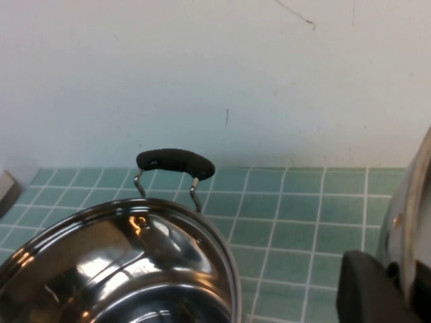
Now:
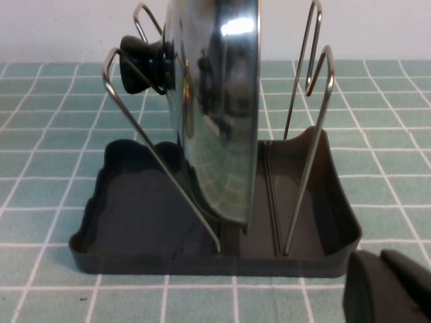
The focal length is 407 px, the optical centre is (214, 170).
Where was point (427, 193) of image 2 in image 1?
out of view
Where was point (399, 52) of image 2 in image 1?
out of view
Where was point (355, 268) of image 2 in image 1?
on the gripper
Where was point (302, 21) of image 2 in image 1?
out of view
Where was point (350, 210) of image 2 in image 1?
out of view
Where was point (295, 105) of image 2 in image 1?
out of view
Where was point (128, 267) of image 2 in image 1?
out of view
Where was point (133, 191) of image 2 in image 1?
out of view
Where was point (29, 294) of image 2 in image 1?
out of view
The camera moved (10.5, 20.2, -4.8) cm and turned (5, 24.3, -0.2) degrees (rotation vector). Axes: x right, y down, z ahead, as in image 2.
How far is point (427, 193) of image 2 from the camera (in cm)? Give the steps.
Match in image 1: out of view, so can't triangulate
Depth by eye ≈ 45.7 cm
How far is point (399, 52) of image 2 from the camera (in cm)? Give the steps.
Match in image 1: out of view, so can't triangulate
Depth by eye ≈ 69.7 cm
